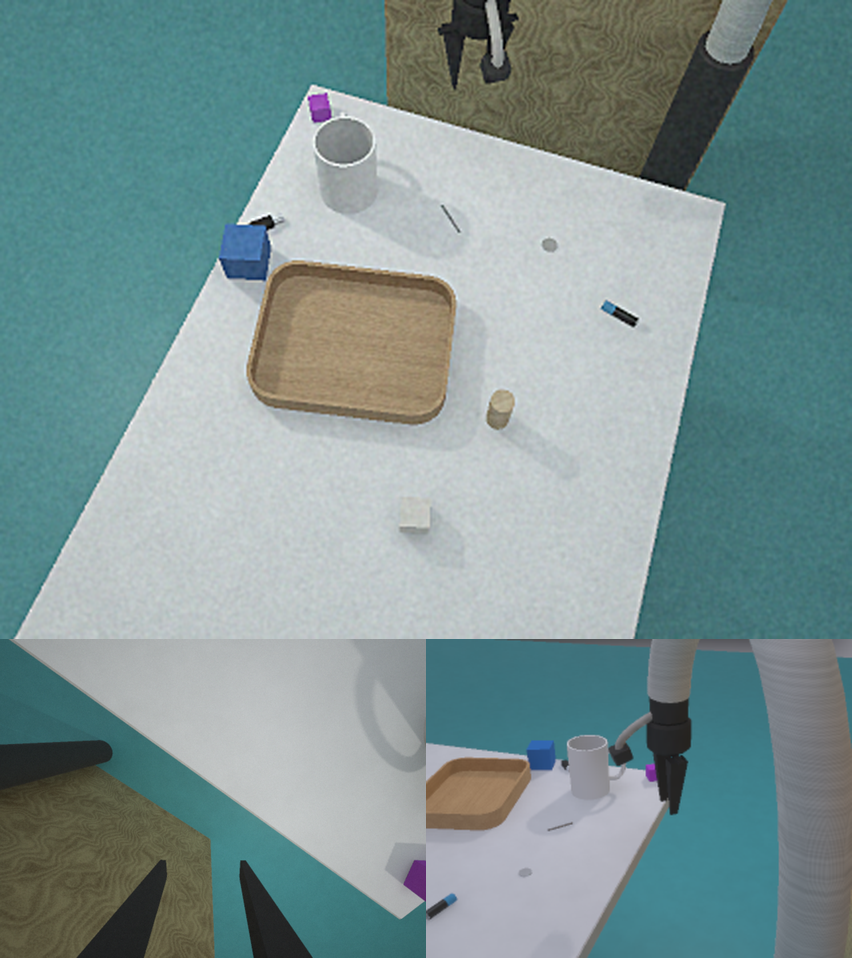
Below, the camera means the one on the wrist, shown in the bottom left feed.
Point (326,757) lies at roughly one hundred fifty-eight millimetres from the camera.
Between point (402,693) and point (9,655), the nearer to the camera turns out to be point (402,693).
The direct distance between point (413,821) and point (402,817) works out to twelve millimetres.
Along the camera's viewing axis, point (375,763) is one hundred sixty-one millimetres out.
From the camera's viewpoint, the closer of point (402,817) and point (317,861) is point (402,817).
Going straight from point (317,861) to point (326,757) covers one thousand twenty-one millimetres.
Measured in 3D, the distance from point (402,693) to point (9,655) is one thousand one hundred ten millimetres.
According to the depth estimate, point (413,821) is one hundred seventy-nine millimetres from the camera.
